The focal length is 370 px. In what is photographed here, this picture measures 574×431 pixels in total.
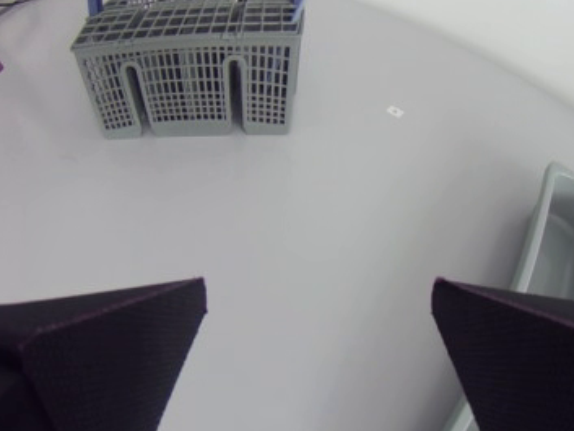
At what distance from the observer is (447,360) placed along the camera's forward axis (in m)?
0.251

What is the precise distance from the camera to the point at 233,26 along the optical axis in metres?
0.292

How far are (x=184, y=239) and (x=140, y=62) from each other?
0.164 metres

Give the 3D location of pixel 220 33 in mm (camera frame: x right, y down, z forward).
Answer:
(-60, -154, 286)

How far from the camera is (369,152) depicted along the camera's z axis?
0.374 m

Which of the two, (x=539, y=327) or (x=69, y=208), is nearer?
(x=539, y=327)

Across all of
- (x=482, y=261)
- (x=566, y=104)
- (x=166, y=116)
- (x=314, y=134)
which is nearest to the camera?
(x=482, y=261)

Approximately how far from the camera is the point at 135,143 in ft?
1.218

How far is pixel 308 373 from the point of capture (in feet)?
0.810

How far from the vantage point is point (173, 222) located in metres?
0.317

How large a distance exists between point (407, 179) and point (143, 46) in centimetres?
28.0

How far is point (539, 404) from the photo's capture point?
0.055 m

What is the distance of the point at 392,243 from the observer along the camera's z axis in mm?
311

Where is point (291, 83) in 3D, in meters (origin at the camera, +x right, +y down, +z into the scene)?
(0.003, -0.122, 0.330)

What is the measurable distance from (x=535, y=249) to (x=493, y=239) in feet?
0.230

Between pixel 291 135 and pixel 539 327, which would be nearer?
pixel 539 327

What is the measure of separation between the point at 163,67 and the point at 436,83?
1.176ft

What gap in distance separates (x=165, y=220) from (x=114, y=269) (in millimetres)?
63

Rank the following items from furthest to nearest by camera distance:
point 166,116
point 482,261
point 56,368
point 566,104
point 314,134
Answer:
point 566,104 > point 314,134 > point 166,116 > point 482,261 > point 56,368

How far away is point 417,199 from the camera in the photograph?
34.0 centimetres

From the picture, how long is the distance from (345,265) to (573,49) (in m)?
0.516

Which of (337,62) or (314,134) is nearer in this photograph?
(314,134)

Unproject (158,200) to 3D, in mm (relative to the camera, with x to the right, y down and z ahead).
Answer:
(-119, -12, 329)
